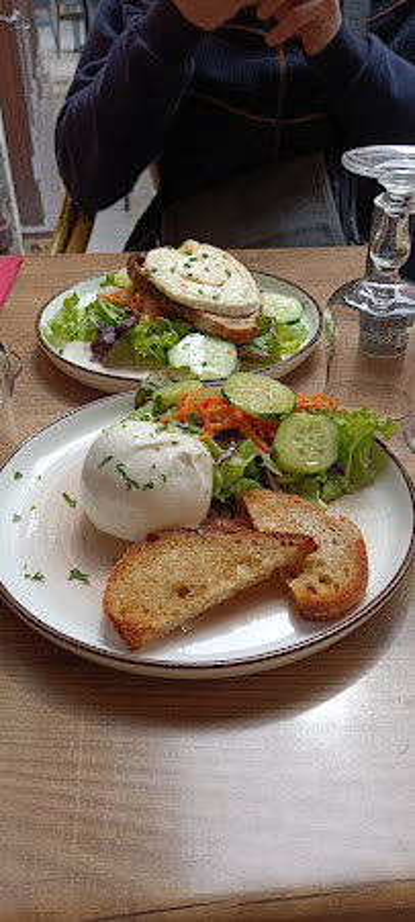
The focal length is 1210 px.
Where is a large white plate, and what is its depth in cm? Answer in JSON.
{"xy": [142, 371], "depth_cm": 104.1}
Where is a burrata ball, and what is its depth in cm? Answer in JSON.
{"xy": [146, 479], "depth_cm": 78.0}
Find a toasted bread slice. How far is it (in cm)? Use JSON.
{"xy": [191, 575], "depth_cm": 74.8}
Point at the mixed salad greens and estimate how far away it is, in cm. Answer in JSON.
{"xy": [270, 434], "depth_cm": 87.0}
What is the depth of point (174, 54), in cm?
124.5
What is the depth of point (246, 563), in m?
0.755
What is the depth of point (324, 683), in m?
0.722
